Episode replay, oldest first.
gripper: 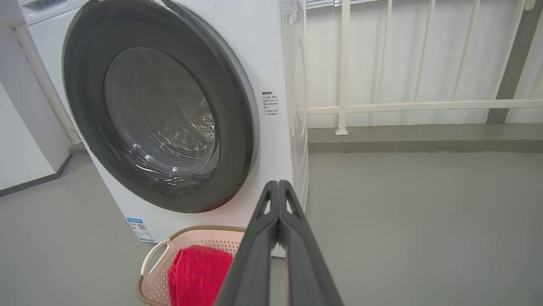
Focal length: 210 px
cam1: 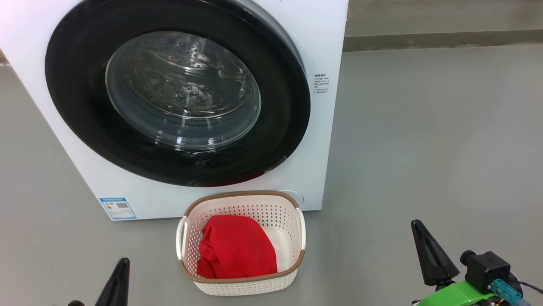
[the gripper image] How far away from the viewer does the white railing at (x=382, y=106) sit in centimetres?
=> 130 cm
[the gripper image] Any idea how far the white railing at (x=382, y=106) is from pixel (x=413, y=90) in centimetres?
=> 21 cm
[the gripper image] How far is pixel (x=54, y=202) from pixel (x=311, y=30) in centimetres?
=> 194 cm
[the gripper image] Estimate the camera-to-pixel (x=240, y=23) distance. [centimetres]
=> 37 cm
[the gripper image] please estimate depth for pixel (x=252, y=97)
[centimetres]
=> 43 cm
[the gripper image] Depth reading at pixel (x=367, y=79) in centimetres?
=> 132 cm
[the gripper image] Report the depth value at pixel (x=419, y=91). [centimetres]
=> 121 cm
